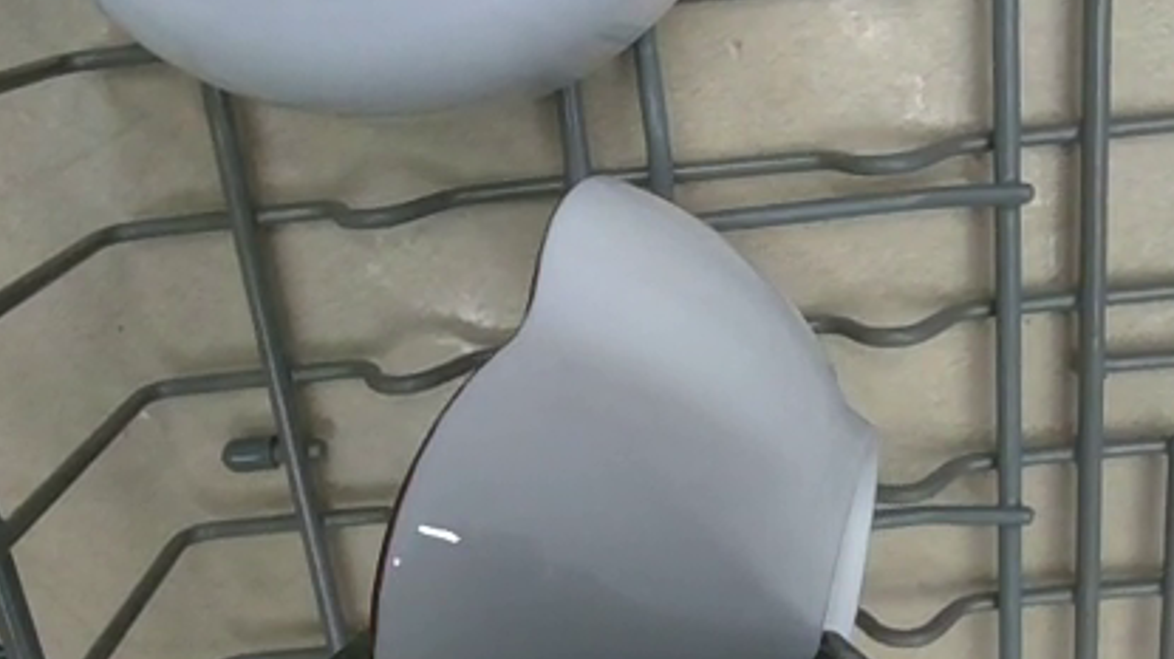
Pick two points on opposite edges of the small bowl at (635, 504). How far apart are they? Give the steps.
Actual size ≈ 4.5 cm
Edge pixels: (395, 523), (809, 658)
Apparent size = √((809 - 395)² + (658 - 523)²) = 435 px
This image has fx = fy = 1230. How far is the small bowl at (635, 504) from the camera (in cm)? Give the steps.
Distance = focal length × actual size / apparent size = 1230 × 4.5 / 435 = 12.7 cm
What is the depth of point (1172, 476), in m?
0.222
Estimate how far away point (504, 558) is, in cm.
11.9
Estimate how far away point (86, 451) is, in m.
0.192
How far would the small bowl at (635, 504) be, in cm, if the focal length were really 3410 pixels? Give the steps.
Distance = focal length × actual size / apparent size = 3410 × 4.5 / 435 = 35.3 cm
